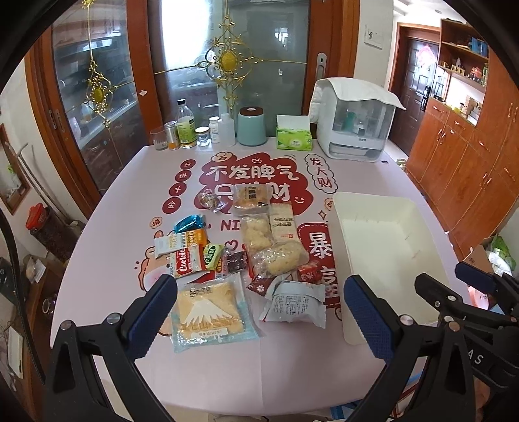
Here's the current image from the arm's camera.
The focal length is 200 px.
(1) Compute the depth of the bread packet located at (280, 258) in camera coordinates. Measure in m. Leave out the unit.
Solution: 0.360
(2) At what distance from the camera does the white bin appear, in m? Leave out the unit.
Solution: 0.429
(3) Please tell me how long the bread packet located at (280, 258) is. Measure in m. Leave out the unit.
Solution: 0.104
